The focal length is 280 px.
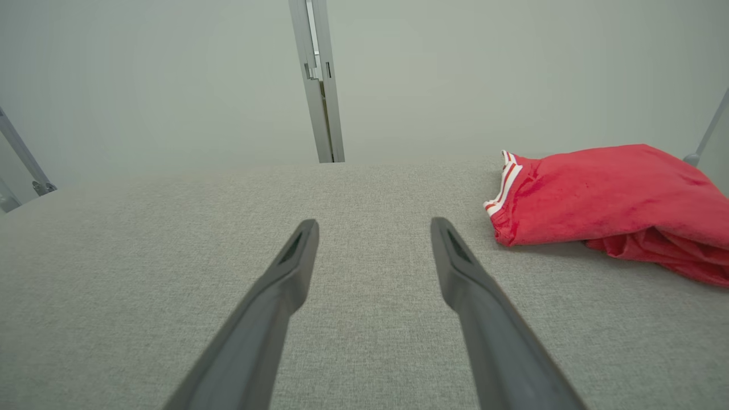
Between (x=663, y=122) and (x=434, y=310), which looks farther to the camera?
(x=663, y=122)

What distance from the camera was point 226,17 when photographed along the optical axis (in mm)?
639

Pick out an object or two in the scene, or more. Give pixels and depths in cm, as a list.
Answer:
- garment (603, 197): 23.7 cm

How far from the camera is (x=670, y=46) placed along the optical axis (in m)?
0.585

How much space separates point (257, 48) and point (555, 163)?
683mm

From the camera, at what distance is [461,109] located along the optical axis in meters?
0.709

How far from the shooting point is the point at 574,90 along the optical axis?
26.02 inches

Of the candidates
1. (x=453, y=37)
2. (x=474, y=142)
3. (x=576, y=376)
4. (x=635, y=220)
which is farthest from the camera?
(x=474, y=142)

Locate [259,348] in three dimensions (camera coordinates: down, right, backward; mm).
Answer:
(32, -23, -62)

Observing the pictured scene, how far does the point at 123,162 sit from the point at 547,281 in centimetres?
113.7

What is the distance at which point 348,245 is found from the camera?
282 millimetres

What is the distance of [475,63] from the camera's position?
0.651m

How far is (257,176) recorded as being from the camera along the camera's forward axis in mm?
452

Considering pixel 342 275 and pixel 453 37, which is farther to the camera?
pixel 453 37

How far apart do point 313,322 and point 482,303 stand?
0.571 ft

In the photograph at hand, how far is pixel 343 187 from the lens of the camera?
389mm

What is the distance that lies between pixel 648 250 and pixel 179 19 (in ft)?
3.043

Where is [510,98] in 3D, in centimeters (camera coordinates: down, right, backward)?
(-25.8, 36.2, -68.4)
